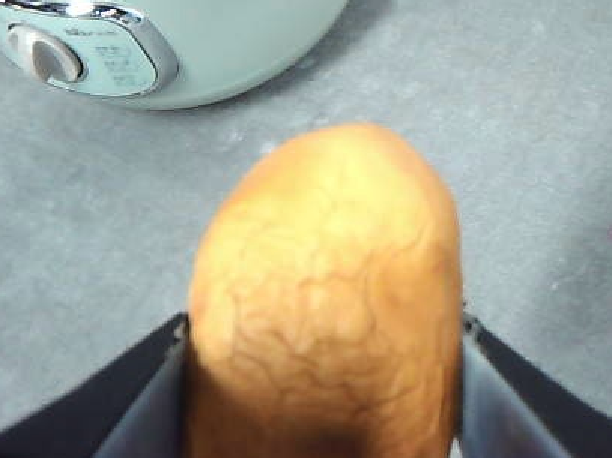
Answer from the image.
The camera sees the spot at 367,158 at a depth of 114 mm.
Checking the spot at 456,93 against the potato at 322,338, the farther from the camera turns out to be the spot at 456,93.
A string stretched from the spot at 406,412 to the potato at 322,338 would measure 17 mm.
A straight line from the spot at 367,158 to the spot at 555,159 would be 295 mm long.
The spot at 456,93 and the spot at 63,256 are 253 mm apart.
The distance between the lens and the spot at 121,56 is 348 mm.
